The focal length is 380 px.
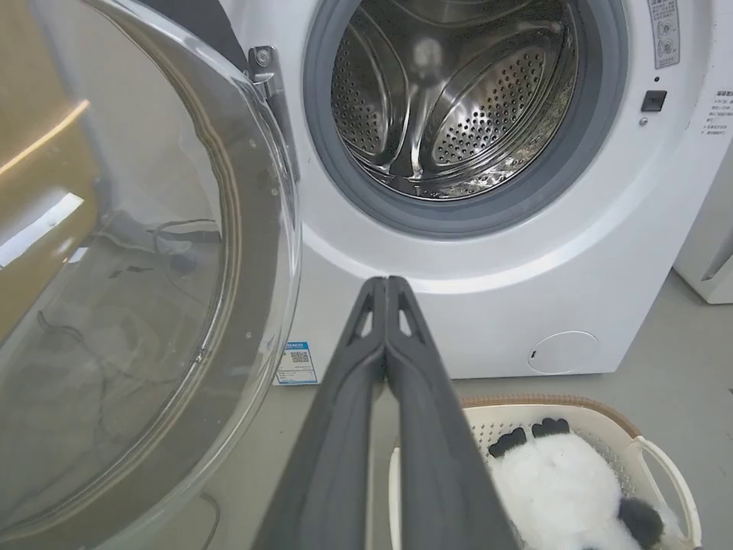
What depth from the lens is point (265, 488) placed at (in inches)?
22.42

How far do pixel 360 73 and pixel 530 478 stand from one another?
711mm

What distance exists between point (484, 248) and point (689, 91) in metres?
0.28

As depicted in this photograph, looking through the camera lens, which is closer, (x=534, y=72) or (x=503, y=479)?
(x=503, y=479)

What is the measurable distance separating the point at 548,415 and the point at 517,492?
0.344ft

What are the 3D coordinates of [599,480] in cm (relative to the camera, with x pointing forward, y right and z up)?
(40.4, 26.3, -23.4)

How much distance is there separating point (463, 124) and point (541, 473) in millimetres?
621

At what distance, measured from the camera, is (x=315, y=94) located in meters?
0.39

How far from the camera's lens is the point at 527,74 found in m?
0.63

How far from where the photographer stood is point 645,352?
2.266 feet

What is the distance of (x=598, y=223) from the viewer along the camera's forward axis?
1.499 feet

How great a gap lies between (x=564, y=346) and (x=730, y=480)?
0.30 metres

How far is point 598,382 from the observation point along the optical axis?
649mm

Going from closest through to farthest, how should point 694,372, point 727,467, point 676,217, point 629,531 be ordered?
point 629,531
point 676,217
point 727,467
point 694,372

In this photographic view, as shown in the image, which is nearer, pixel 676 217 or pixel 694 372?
pixel 676 217

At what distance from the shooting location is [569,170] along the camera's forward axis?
1.385ft

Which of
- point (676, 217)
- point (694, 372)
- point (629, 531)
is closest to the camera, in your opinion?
point (629, 531)

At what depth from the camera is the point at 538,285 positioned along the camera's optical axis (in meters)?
0.51

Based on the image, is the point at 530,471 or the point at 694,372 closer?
the point at 530,471

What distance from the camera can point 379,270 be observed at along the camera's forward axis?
52.1 centimetres

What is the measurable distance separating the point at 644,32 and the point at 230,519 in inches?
30.47

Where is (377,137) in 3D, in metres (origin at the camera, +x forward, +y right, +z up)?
(0.777, 0.021, 0.289)

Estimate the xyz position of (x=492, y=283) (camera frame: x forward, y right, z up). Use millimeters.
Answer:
(513, 174, -13)
